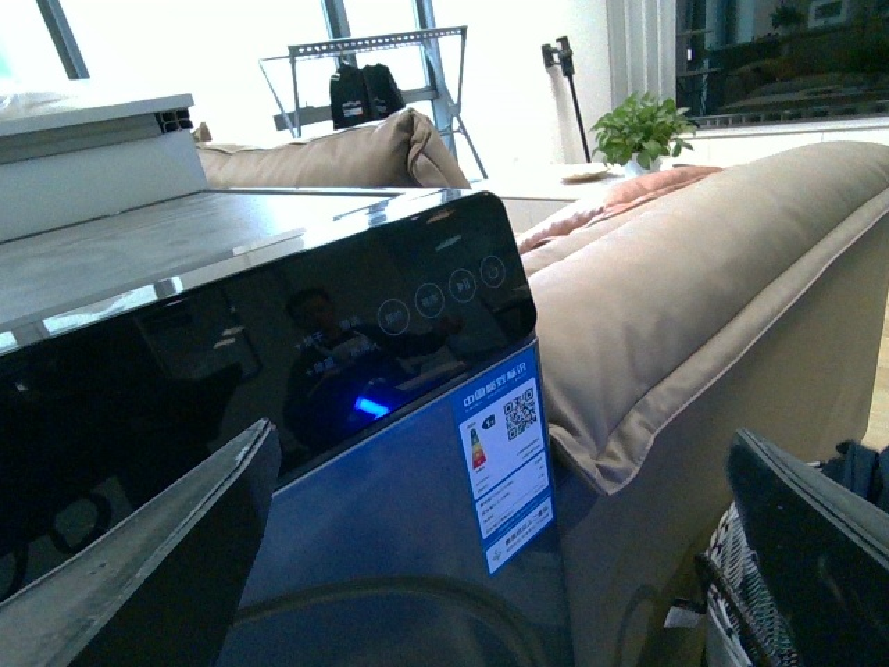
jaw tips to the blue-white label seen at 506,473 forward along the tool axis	0.179 m
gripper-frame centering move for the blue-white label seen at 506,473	0.029 m right and 0.177 m down
